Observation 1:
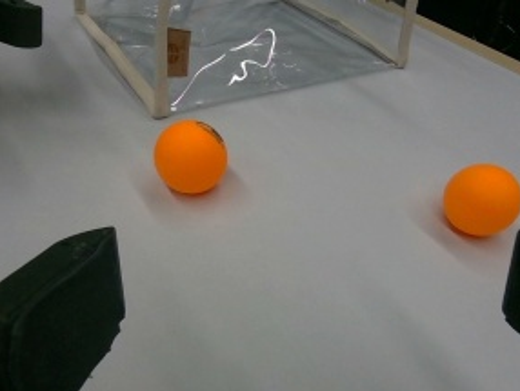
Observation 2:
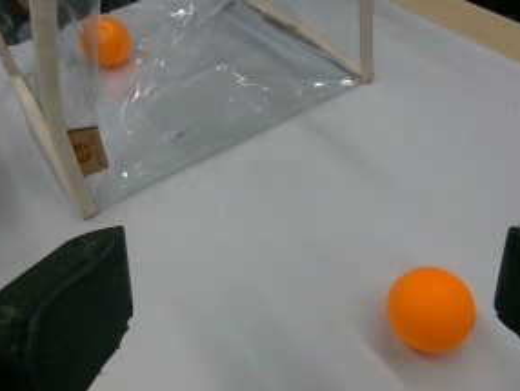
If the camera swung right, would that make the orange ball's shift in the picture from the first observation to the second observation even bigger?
no
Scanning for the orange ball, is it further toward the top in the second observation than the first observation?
no
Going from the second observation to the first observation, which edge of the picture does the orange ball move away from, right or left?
right
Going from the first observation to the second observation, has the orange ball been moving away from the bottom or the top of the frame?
the top
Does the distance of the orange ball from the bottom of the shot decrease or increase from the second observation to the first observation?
increase
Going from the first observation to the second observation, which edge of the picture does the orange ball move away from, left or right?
left
